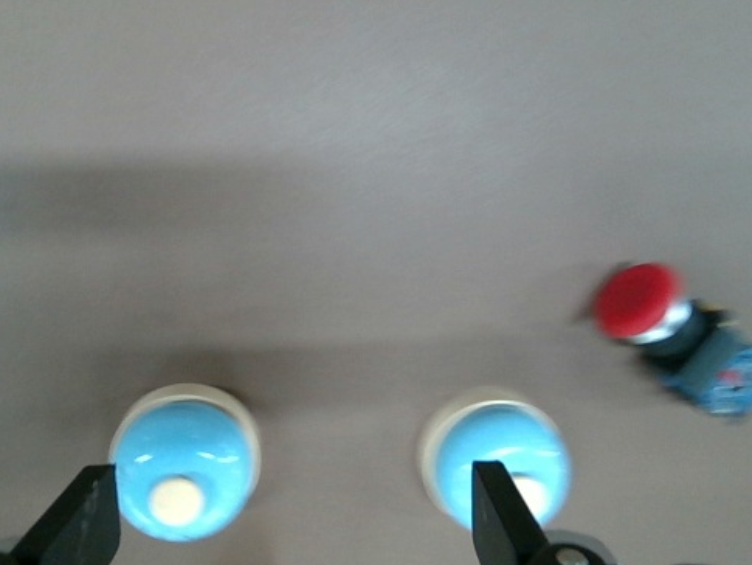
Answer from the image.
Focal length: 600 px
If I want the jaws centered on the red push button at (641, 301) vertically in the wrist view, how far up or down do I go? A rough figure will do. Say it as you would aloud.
Up: three centimetres.

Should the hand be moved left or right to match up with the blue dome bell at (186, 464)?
Left.

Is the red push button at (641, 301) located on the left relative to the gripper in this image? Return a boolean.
False

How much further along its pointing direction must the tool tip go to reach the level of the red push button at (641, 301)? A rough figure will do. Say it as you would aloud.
Nine centimetres.

